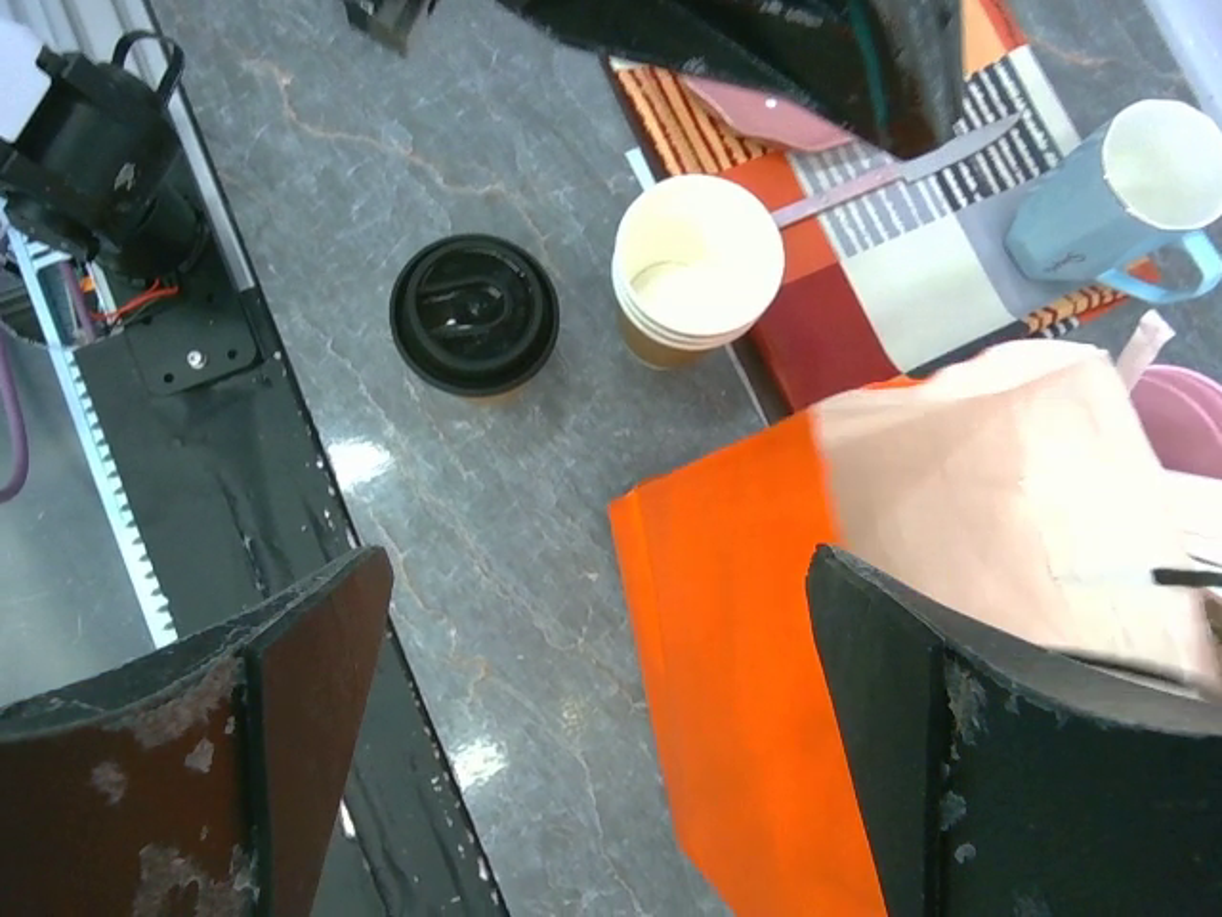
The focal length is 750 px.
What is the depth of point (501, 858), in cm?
44.3
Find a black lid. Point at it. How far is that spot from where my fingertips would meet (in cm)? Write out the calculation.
Where the fingertips would meet: at (598, 564), depth: about 14.9 cm
Black lid: at (472, 300), depth: about 38.7 cm
Ahead = object depth - fingertip depth = 38.7 - 14.9 = 23.8 cm
Right of the fingertips: about -6.8 cm
Down from the fingertips: about -10.3 cm
Total distance = sqrt(ahead^2 + right^2 + down^2) = sqrt(23.8^2 + (-6.8)^2 + (-10.3)^2) = 26.8 cm
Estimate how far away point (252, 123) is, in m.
0.497
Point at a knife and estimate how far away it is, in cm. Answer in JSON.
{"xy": [982, 138], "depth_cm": 54.5}
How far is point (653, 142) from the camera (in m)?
0.517
